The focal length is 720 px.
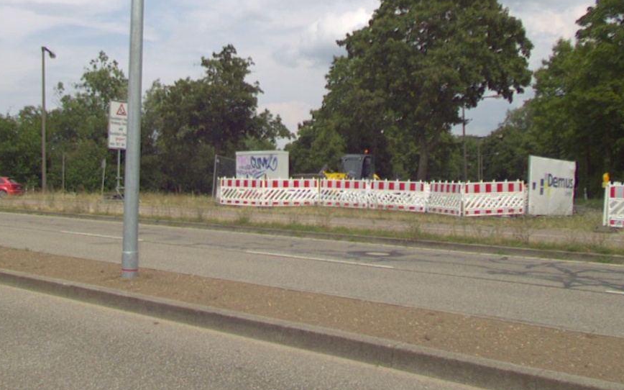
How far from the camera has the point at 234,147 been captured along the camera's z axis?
50.8m

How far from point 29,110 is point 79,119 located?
4.67m

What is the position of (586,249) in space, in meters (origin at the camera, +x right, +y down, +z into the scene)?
(4.89, 0.93, 13.63)

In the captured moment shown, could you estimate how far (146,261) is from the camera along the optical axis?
11317 millimetres

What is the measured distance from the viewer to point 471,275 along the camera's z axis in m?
10.3

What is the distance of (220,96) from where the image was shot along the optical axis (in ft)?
146

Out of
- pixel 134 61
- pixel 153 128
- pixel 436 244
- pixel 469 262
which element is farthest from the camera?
pixel 153 128

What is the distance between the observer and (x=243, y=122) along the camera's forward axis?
47.3 meters

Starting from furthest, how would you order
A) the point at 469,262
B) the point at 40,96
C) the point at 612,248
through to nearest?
the point at 40,96 → the point at 612,248 → the point at 469,262

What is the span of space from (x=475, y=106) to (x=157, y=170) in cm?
2433

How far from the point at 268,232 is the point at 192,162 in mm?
37985

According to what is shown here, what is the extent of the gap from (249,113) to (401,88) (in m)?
10.9

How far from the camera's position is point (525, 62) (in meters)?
42.5

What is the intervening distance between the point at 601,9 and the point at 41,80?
3153 cm

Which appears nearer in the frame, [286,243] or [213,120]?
[286,243]

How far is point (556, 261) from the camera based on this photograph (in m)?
13.0

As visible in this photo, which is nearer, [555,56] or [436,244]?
[436,244]

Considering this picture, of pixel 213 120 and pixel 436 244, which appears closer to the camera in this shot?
pixel 436 244

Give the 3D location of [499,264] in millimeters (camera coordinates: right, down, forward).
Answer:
(2993, 1083, 12138)

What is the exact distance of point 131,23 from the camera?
7.95m

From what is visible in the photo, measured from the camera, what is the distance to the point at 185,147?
4960 centimetres

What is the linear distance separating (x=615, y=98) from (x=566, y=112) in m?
3.28

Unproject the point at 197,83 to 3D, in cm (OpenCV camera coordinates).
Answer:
(-799, -753, 4898)
